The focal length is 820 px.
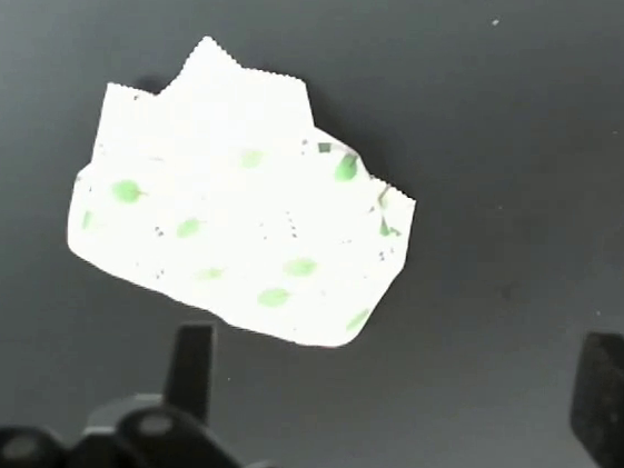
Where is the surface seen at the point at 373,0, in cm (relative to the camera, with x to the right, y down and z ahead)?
(2.8, -11.1, 40.0)

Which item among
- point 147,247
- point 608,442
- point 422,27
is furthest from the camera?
point 147,247

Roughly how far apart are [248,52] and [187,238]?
10.5cm

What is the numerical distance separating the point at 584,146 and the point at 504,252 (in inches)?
2.70

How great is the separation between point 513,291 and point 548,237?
0.119ft

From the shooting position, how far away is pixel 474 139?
429mm

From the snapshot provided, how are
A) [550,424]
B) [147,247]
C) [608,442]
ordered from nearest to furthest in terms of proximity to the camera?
[608,442] < [147,247] < [550,424]

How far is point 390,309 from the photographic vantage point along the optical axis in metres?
0.47

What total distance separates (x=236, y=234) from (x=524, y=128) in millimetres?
158

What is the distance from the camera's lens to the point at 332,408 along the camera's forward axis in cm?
49.3

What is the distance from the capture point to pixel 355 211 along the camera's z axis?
440 millimetres

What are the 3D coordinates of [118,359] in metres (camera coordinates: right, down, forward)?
(-0.115, 0.075, 0.475)

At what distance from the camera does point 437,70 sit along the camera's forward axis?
41.4 centimetres

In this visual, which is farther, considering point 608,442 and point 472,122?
point 472,122

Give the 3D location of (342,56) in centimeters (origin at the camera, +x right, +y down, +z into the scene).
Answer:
(1.4, -8.7, 41.0)

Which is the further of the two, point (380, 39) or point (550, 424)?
point (550, 424)

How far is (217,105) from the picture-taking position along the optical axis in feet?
1.36

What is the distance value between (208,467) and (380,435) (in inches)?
16.10

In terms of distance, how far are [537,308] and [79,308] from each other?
261 mm

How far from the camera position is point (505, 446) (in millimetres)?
507

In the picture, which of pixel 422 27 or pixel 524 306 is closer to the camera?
pixel 422 27

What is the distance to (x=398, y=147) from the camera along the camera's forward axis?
1.406ft

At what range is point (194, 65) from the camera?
40.7 cm
